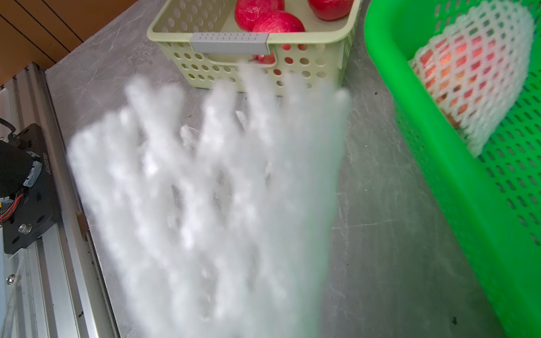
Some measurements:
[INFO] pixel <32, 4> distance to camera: 43.2 cm.
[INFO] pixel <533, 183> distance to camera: 18.9 cm.
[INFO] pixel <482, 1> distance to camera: 18.4 cm.
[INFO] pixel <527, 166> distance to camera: 19.2 cm.
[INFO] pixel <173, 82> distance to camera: 33.6 cm.
